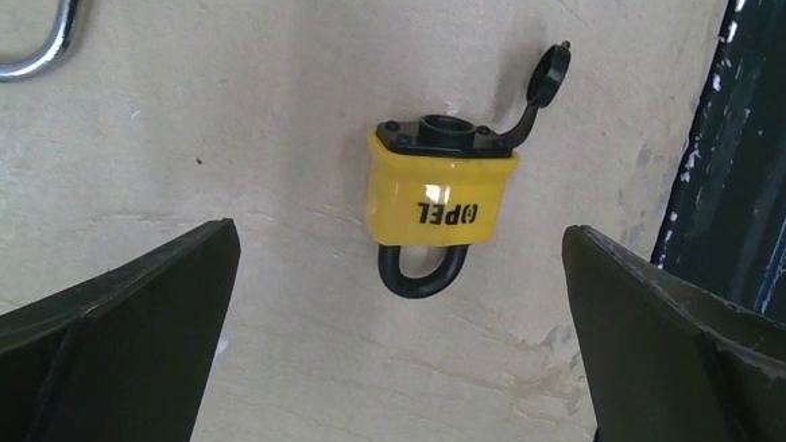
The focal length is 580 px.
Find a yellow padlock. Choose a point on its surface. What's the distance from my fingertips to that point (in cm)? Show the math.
Where the fingertips would meet: at (398, 237), depth ~ 14.8 cm
Yellow padlock: at (446, 161), depth ~ 18.4 cm
Forward = object depth - fingertip depth = 18.4 - 14.8 = 3.6 cm
Right of the fingertips ~ 1.3 cm
Down from the fingertips ~ -1.8 cm
Straight-line distance = sqrt(forward**2 + right**2 + down**2) = sqrt(3.6**2 + 1.3**2 + (-1.8)**2) = 4.2 cm
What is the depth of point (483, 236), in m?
0.201
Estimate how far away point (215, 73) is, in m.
0.188
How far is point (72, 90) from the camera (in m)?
0.179
